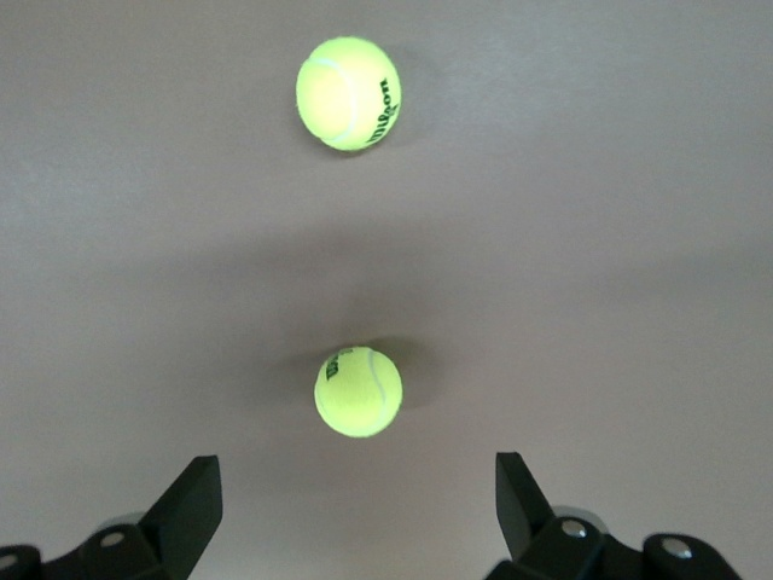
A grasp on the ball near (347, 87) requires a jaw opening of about 6.5 centimeters.
